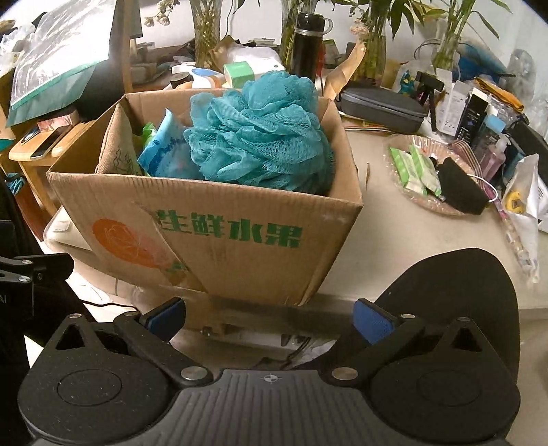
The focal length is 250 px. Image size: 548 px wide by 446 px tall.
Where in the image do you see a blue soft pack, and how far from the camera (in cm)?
(164, 147), 19.8 cm

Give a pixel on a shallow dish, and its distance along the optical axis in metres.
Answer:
[416,198], 0.396 metres

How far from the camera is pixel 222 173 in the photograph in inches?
6.74

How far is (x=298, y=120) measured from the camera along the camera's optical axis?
164 mm

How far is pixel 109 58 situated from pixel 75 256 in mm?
581

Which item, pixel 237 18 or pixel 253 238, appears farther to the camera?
pixel 237 18

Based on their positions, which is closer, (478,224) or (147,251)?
(147,251)

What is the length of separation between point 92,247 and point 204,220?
0.167 m

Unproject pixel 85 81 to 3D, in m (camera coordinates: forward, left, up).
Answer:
(0.473, 0.519, 0.438)

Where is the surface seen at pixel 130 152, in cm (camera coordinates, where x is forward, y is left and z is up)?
(19.4, 12.4, 7.6)

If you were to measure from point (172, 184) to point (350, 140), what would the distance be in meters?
0.449

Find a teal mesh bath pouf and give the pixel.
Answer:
[260,134]

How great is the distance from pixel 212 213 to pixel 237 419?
146mm

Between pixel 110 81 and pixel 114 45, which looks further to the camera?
pixel 110 81

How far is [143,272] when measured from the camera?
26.2 centimetres

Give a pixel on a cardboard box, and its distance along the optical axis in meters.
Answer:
(220, 236), 0.193 meters

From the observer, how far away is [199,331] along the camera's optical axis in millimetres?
615

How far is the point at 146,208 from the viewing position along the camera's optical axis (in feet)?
0.575

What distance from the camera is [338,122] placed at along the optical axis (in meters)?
0.218

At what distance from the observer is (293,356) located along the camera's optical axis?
58.5cm

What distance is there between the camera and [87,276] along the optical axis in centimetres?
36.5
